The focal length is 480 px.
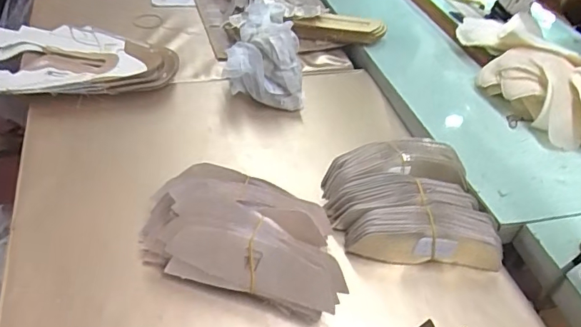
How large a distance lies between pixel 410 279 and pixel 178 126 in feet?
1.251

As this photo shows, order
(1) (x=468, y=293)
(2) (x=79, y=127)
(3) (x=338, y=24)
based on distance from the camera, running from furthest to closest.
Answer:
(3) (x=338, y=24) > (2) (x=79, y=127) > (1) (x=468, y=293)

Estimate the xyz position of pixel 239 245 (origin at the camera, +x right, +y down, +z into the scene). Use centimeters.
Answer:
(-4.9, 7.8, 46.6)

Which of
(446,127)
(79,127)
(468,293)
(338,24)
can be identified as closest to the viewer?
(468,293)

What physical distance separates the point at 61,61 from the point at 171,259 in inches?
16.14

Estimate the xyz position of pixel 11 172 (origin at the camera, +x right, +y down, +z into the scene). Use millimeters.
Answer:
(-834, 27, 1447)

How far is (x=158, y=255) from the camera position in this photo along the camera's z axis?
19.39 inches

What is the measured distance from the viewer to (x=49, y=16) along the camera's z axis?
100.0 centimetres

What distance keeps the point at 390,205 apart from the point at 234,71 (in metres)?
0.297

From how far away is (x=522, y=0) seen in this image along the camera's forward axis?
3.060 feet

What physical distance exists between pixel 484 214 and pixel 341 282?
210 mm

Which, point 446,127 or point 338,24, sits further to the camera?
point 446,127

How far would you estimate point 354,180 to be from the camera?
571mm

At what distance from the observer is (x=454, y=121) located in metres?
1.224

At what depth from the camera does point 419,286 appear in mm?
522

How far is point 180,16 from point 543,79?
0.639 m

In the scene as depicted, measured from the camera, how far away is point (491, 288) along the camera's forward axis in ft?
1.743

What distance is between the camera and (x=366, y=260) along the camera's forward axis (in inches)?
21.25

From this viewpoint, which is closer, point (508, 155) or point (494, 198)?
point (494, 198)

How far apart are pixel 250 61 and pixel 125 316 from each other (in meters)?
0.388

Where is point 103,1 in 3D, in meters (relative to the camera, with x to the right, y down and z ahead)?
(-0.361, -0.312, 0.935)

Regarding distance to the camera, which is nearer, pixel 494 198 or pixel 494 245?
pixel 494 245

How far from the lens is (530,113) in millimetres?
725
